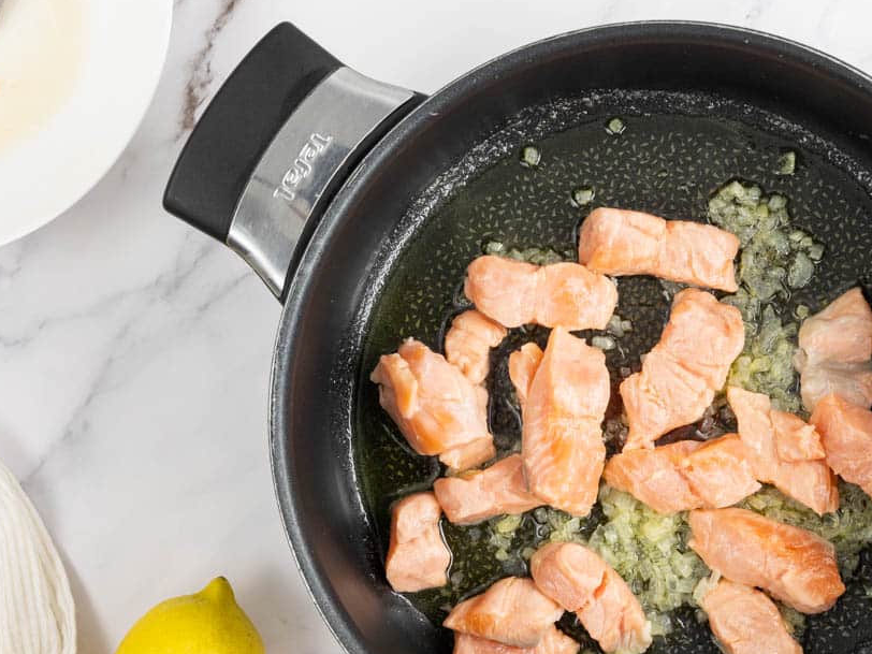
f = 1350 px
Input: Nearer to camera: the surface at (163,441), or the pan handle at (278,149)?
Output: pan handle at (278,149)
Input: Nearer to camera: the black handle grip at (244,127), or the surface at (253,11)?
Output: black handle grip at (244,127)
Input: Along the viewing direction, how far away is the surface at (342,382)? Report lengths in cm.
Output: 54.7
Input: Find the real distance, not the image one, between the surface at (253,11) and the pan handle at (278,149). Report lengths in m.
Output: 0.107
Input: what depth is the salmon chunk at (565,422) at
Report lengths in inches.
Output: 20.2
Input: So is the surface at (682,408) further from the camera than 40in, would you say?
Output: no
